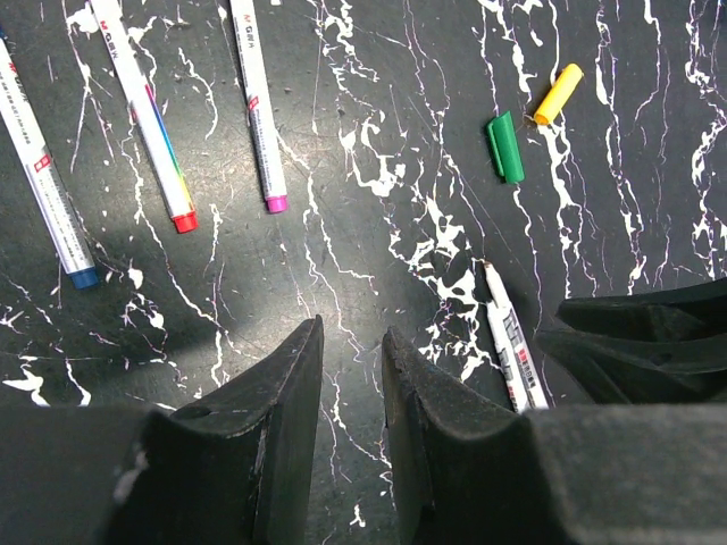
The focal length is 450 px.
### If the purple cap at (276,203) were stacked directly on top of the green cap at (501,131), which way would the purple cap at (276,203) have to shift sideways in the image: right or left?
Right.

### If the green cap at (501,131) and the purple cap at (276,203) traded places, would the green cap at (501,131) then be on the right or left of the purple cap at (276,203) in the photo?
Left.

